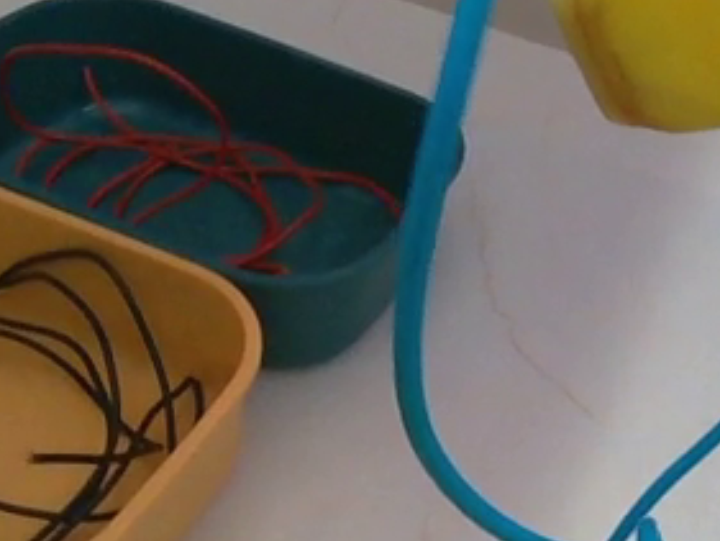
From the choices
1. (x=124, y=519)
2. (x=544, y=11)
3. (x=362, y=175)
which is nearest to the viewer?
(x=124, y=519)

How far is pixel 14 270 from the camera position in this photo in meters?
0.458

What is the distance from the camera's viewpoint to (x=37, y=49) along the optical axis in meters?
0.558

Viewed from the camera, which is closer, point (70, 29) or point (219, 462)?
point (219, 462)

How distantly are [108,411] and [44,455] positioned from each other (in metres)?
0.033

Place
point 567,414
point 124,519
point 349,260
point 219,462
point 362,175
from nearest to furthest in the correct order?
point 124,519 → point 219,462 → point 567,414 → point 349,260 → point 362,175

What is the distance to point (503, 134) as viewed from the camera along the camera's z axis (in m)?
0.618

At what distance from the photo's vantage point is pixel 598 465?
42.7 cm

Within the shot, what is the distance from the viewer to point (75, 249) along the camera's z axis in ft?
1.428

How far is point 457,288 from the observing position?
511 millimetres

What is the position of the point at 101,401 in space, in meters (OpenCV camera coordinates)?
(-0.103, 0.054, 0.427)

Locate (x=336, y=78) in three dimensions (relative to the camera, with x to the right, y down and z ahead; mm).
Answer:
(-10, -97, 535)

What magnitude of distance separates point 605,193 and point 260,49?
0.205m

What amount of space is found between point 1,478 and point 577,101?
1.360 ft

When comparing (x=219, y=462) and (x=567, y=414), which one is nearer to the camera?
(x=219, y=462)

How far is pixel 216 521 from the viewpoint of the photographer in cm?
40.1

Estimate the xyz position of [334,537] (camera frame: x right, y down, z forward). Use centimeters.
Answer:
(-1.0, 10.5, 39.6)

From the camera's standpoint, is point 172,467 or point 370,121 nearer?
point 172,467

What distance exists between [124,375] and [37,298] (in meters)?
0.051

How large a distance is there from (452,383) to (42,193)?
0.620ft

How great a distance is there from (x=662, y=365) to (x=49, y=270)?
27.9 cm

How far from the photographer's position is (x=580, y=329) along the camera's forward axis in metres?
0.491

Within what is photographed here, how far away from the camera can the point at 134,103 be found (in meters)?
0.600
